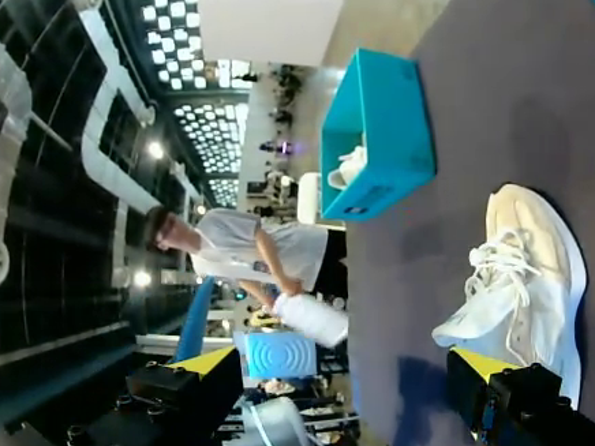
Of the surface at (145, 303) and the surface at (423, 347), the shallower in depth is the surface at (423, 347).
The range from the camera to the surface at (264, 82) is 6.62 meters.
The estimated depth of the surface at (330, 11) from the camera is 4.24 meters.
